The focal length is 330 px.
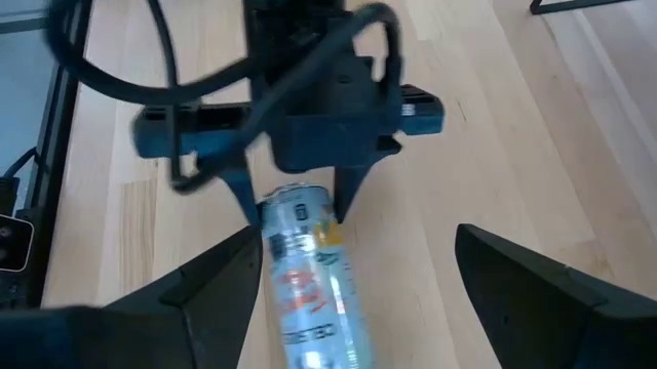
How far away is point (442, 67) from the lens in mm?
348

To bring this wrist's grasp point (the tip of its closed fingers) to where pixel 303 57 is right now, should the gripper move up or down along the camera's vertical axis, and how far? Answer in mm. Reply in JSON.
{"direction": "up", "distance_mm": 77}

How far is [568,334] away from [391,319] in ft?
0.690

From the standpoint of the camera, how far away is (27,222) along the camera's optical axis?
11.12 inches

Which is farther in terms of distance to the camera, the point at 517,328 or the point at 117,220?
the point at 117,220

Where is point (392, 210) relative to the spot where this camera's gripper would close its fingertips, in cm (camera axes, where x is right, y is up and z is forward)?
(4.6, -0.5, 18.3)

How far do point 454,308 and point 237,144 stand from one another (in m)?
0.206

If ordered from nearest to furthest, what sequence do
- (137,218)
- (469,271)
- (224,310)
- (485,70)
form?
(224,310) → (469,271) → (137,218) → (485,70)

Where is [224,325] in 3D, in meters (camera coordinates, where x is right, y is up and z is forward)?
(-0.024, -0.032, 0.076)

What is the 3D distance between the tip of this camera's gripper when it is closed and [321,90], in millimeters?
70

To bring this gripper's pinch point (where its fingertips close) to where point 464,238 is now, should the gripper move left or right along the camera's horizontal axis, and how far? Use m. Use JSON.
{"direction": "right", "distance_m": 0.031}

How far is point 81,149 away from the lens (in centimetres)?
32.9

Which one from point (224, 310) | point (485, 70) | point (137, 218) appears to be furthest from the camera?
point (485, 70)

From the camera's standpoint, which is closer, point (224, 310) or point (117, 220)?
point (224, 310)

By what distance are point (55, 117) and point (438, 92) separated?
393mm

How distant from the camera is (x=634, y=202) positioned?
286 mm

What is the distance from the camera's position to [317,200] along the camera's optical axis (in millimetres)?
213

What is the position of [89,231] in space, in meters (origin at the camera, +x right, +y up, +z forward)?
(-0.213, -0.043, 0.295)

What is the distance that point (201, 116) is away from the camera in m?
0.170

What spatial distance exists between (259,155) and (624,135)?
1.129 feet

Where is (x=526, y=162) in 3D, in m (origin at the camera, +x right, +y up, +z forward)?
(0.181, 0.019, 0.304)

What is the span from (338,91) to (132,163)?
0.262 meters

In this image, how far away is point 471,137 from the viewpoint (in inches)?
12.43

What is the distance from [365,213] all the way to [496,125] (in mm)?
155

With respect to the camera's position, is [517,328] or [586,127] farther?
[586,127]

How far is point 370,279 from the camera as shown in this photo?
0.270 metres

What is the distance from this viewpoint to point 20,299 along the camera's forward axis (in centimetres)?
26.8
